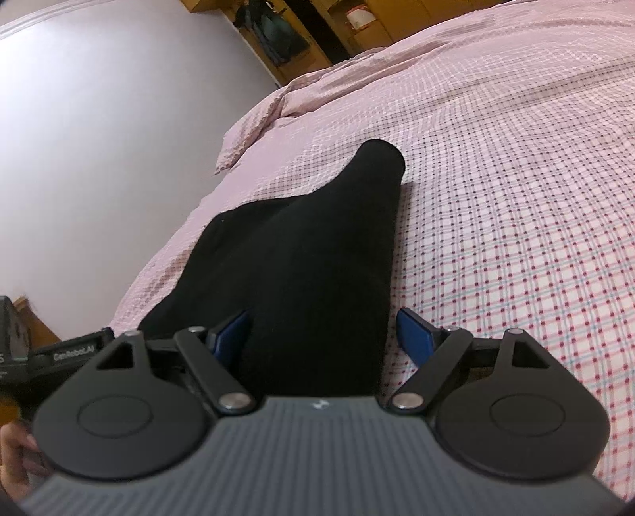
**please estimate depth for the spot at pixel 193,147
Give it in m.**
It's 2.072 m away.

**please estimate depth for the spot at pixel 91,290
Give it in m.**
It's 1.247 m away.

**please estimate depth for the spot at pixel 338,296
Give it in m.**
It's 0.116 m away.

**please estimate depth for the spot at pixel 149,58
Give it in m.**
It's 1.799 m away.

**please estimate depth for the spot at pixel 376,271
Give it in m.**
It's 0.136 m away.

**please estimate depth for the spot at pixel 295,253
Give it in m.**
It's 0.134 m away.

